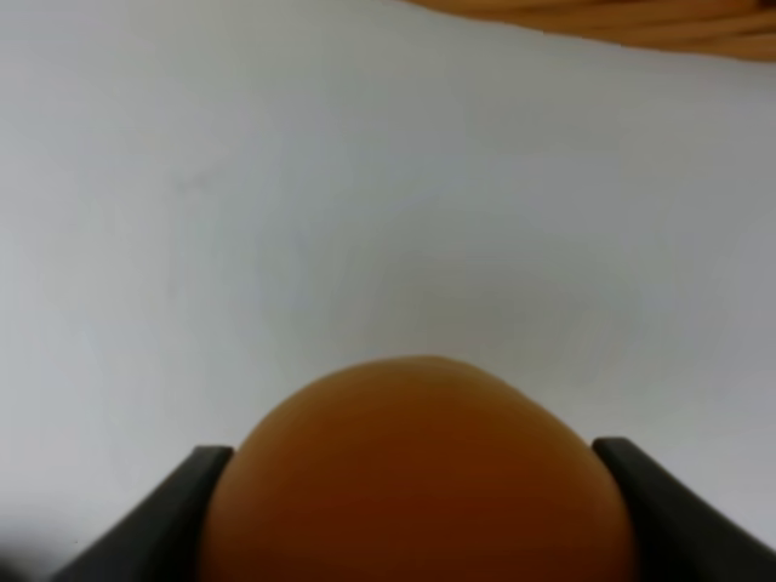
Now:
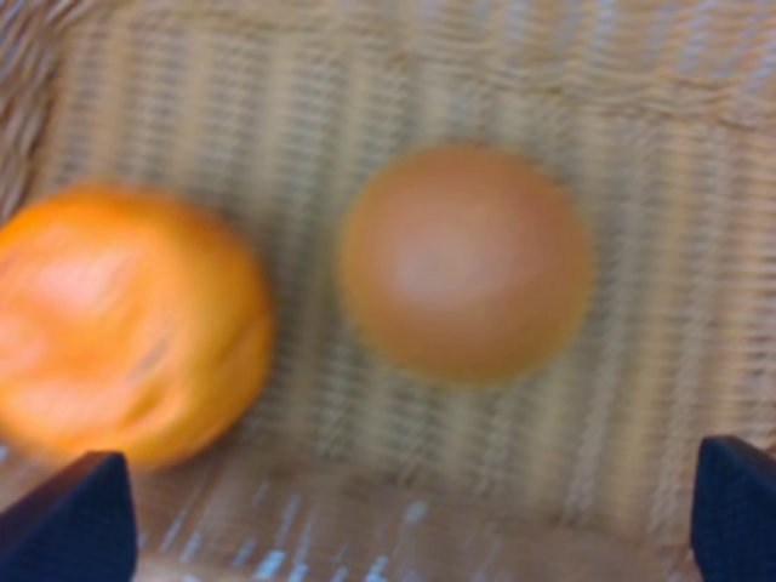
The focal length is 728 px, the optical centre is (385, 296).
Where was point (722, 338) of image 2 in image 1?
out of view
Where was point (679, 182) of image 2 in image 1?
out of view
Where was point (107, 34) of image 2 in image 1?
out of view
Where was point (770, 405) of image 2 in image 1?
out of view
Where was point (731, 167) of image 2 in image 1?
out of view
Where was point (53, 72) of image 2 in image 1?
out of view
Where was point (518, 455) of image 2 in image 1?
out of view
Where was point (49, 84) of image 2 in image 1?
out of view
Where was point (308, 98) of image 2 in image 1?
out of view
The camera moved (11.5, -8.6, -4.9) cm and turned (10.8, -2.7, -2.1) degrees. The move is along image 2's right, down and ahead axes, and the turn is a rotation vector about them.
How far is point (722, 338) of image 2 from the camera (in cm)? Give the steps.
Match in image 1: out of view, so can't triangulate
Estimated depth ≈ 21.7 cm
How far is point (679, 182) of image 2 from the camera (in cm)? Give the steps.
Match in image 1: out of view, so can't triangulate
Estimated depth ≈ 22.1 cm
